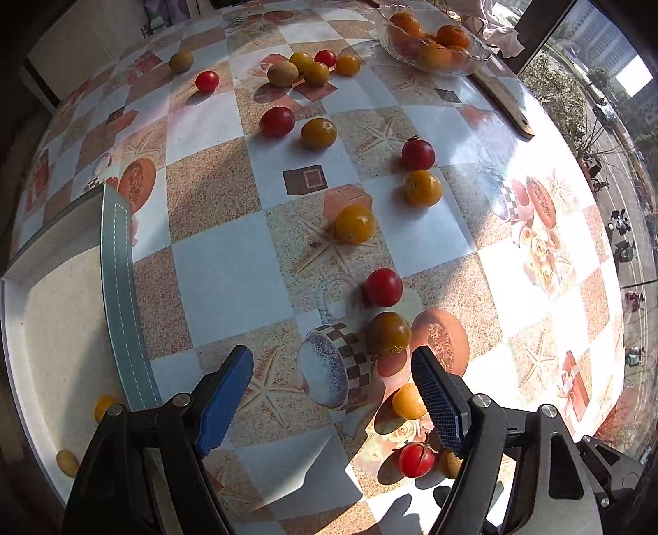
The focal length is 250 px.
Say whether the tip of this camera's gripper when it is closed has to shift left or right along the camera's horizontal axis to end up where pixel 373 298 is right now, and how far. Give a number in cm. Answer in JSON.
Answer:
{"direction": "right", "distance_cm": 2.2}

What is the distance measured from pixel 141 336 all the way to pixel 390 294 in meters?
0.152

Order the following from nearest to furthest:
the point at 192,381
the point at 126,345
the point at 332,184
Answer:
the point at 126,345 < the point at 192,381 < the point at 332,184

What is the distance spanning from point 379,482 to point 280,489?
6.4cm

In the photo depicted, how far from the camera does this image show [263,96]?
0.163 m

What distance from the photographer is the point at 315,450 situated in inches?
4.94

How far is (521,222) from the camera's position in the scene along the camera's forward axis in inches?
6.33

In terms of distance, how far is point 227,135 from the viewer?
0.154 metres

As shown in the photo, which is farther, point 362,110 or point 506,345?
point 362,110

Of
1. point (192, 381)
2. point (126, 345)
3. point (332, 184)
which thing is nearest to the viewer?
point (126, 345)

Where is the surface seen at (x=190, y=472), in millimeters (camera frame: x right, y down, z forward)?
(-33, 45, 40)

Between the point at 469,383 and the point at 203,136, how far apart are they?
0.257m

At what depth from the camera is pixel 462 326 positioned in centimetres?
14.4

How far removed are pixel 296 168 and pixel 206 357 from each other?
0.129 m

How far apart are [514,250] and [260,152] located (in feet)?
0.650

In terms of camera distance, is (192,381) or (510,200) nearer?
(192,381)

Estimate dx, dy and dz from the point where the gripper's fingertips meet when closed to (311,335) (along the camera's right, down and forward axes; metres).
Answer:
(-0.010, -0.005, 0.006)

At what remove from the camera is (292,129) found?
0.151 meters

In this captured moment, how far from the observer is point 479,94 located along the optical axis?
0.188 meters

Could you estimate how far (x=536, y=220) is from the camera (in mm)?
163

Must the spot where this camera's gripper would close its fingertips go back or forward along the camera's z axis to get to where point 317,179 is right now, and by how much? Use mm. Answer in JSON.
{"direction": "forward", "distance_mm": 22}

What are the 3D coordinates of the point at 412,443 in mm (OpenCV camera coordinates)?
(48, 96, 122)

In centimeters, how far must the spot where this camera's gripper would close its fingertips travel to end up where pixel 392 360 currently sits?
3.8

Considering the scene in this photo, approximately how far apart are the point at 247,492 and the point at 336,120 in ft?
0.876

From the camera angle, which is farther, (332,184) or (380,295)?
(332,184)

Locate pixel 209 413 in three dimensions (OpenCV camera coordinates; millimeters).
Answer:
(-37, 40, 63)

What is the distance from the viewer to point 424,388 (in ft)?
0.295
